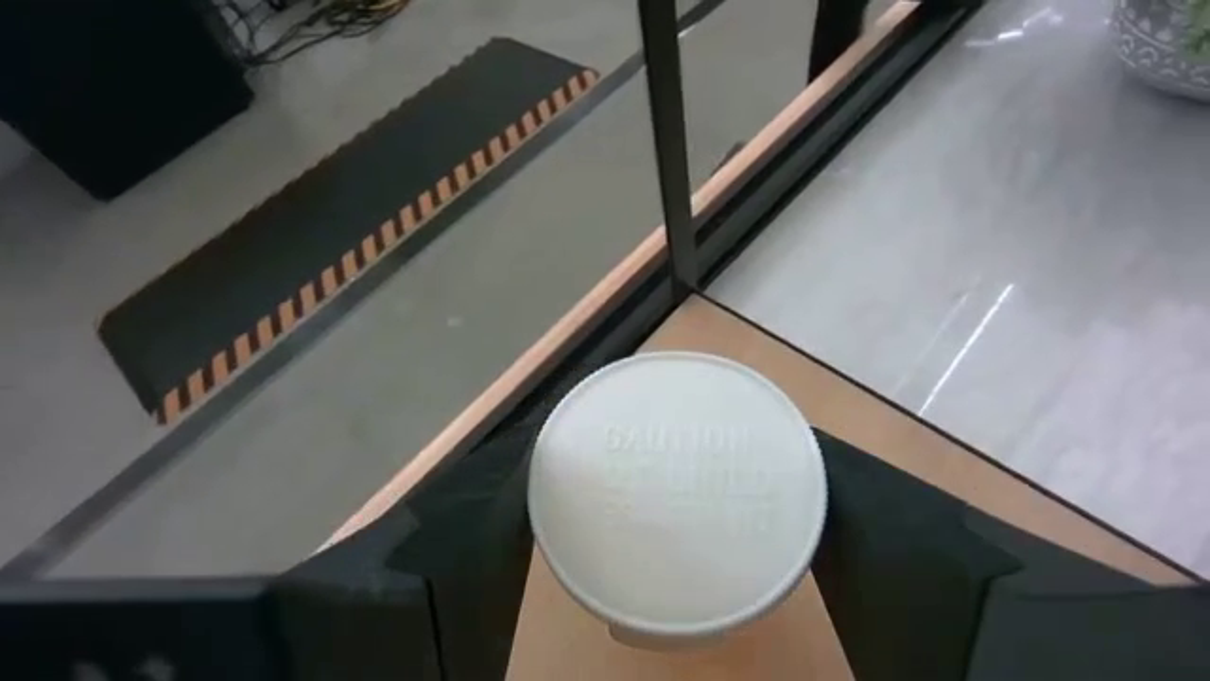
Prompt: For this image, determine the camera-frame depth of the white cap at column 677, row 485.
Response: 3.4 inches

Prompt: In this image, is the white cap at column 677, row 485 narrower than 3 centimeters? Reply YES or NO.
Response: NO

